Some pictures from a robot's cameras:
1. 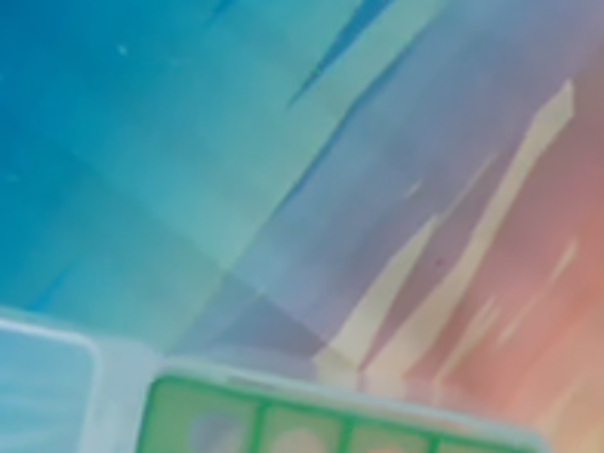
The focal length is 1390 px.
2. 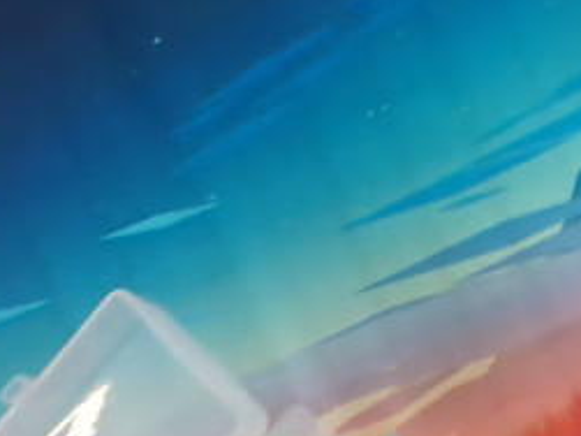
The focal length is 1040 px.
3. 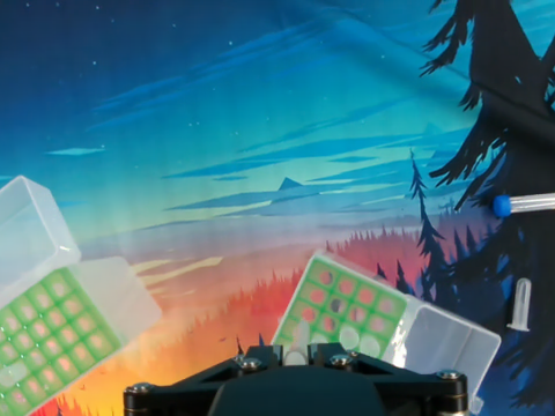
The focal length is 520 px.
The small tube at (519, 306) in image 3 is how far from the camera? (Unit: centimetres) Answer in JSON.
{"value_cm": 53.2}
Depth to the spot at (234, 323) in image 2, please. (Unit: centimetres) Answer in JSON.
{"value_cm": 57.0}
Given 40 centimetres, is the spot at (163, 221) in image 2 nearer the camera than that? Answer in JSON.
{"value": false}
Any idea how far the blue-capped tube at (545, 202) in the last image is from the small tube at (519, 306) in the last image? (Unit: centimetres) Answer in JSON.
{"value_cm": 11.0}
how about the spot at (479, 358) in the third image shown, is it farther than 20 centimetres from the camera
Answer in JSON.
{"value": true}
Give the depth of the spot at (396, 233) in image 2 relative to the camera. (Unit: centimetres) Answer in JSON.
{"value_cm": 56.1}
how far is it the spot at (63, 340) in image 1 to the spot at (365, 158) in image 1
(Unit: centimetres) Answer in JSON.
{"value_cm": 10.7}
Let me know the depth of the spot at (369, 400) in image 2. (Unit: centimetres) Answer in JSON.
{"value_cm": 56.2}
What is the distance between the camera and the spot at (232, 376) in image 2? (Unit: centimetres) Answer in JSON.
{"value_cm": 57.1}
